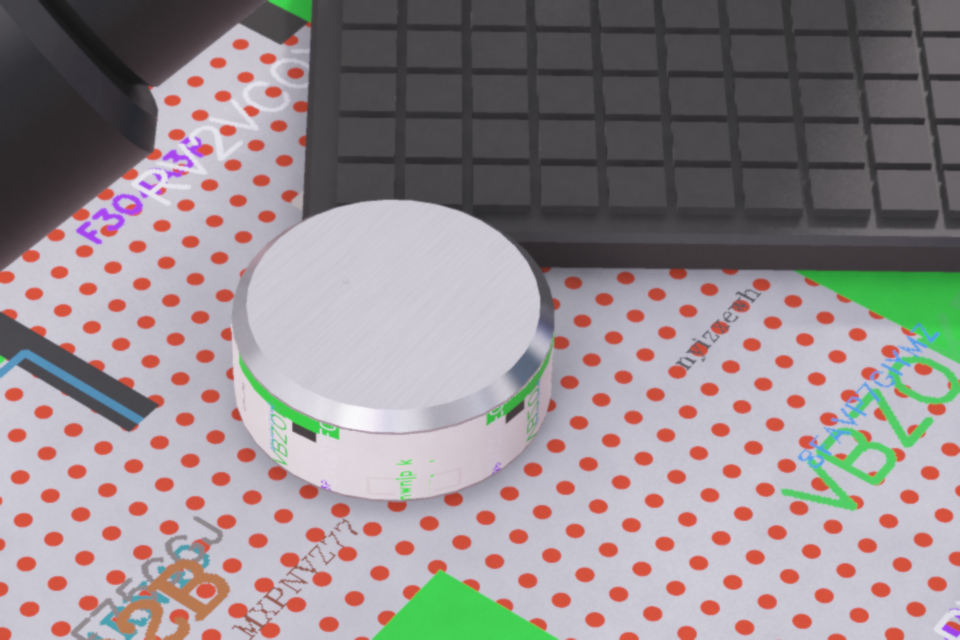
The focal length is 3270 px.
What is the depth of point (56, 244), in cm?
91.9
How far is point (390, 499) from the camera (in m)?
0.850
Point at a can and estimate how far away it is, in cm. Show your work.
Pixel: (393, 350)
Edge pixels: (233, 351), (552, 351)
Apparent size = 552 − 233 = 319 px
True size ≈ 8.3 cm
Depth = focal length × true size / apparent size = 3270 × 8.3 / 319 = 85.1 cm
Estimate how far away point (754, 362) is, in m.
0.894
